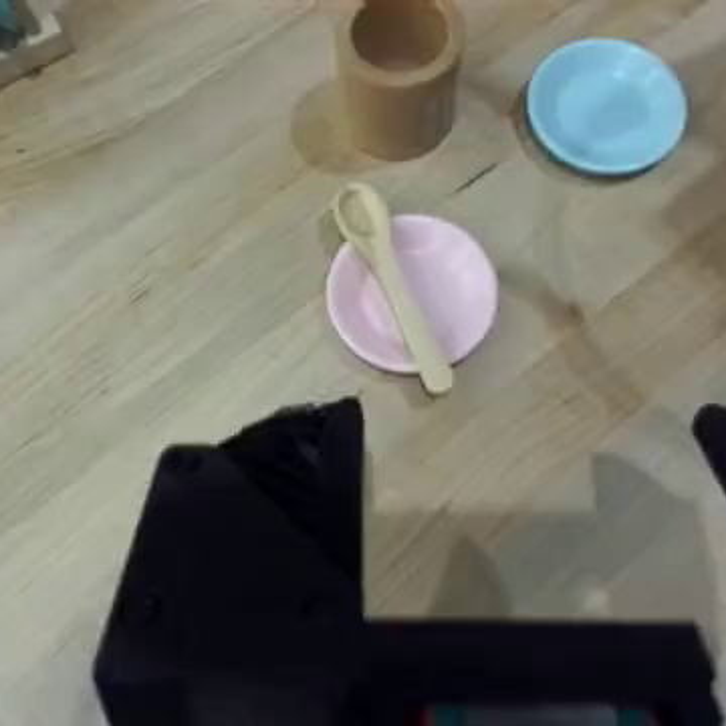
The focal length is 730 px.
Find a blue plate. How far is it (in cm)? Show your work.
Location: (606, 93)
Edges: (527, 106), (686, 106)
Size in the image = 686 - 527 = 159 px
Real size ≈ 8.0 cm
Depth = focal length * real size / size in the image = 730 * 8.0 / 159 = 36.7 cm
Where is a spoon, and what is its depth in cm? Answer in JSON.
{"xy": [359, 210], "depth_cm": 34.9}
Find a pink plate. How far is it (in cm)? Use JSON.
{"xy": [444, 261], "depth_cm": 35.0}
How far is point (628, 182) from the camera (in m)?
0.368
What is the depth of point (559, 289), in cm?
35.1
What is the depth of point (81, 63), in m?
0.396
